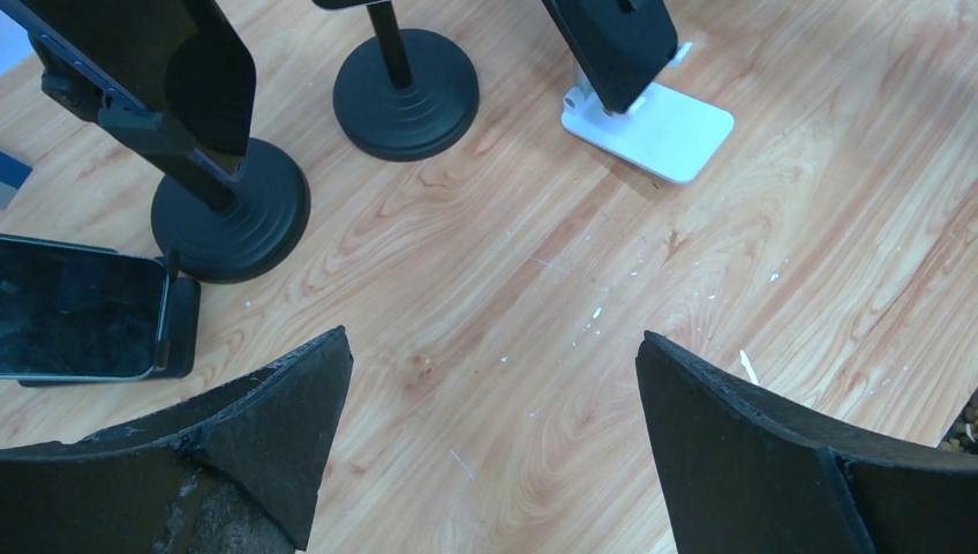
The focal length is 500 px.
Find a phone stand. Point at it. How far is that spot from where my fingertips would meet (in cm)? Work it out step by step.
Where the fingertips would meet: at (493, 340), depth ≈ 14.9 cm
Phone stand: at (405, 89), depth ≈ 37.0 cm
Forward = object depth - fingertip depth = 37.0 - 14.9 = 22.1 cm
Right of the fingertips ≈ -6.7 cm
Down from the fingertips ≈ -16.0 cm
Straight-line distance = √(forward² + right² + down²) = √(22.1² + (-6.7)² + (-16.0)²) = 28.1 cm
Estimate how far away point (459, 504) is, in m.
0.31
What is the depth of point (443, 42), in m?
0.39
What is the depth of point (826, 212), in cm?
35.4
